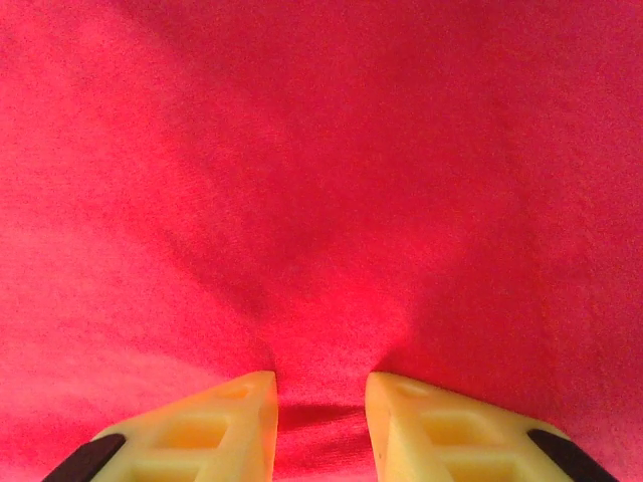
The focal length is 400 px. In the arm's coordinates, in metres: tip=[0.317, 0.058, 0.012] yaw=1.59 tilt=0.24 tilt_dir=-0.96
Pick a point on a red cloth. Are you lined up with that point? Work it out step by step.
Red cloth: at (323, 193)
Where the gripper would land: (323, 391)
Offset right in the image ≈ 0.000 m
Offset up in the image ≈ 0.049 m
Image right, in the arm's axes = (cos(yaw), sin(yaw)) = (cos(1.59), sin(1.59)) = (-0.019, 1.000)
Image up, in the arm's axes = (-sin(yaw), cos(yaw)) = (-1.000, -0.019)
Move = offset right × image right + offset up × image up = 0.000 × (-0.019, 1.000) + 0.049 × (-1.000, -0.019) = (-0.049, -0.001) m
New position = tip + move = (0.317, 0.058) + (-0.049, -0.001) = (0.268, 0.057) m
Length of the move = √((-0.049)² + (-0.001)²) = 0.049 m
Lined up (within 0.02 m)? 0.049 ≥ 0.02, so no
